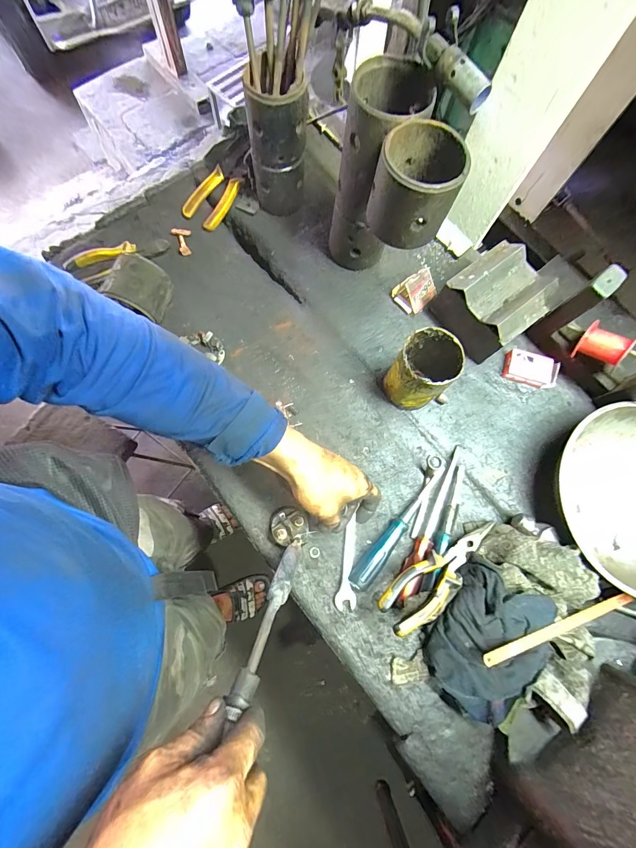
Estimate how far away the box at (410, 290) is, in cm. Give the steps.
Opposite edges: (393, 302), (431, 274)
True span parallel to the image plane ≈ 7.4 cm
Span in the image = √((431 - 393)² + (302 - 274)²) = 47 px
Focal length ≈ 340 px
Distance from the camera = focal length · true span / span in the image = 340 · 7.4 / 47 = 53.5 cm
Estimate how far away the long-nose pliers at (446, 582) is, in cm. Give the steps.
Opposite edges: (378, 601), (492, 529)
True span parallel to the image plane ≈ 16.6 cm
Span in the image = √((492 - 378)² + (601 - 529)²) = 135 px
Distance from the camera = focal length · true span / span in the image = 340 · 16.6 / 135 = 41.8 cm
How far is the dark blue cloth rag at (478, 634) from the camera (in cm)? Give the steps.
Opposite edges: (536, 592), (463, 715)
True span parallel to the image plane ≈ 17.0 cm
Span in the image = √((536 - 463)² + (715 - 592)²) = 143 px
Distance from the camera = focal length · true span / span in the image = 340 · 17.0 / 143 = 40.4 cm
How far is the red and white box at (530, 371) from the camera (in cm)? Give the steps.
Opposite edges: (503, 361), (558, 375)
True span parallel to the image plane ≈ 8.6 cm
Span in the image = √((558 - 503)² + (375 - 361)²) = 57 px
Distance from the camera = focal length · true span / span in the image = 340 · 8.6 / 57 = 51.3 cm
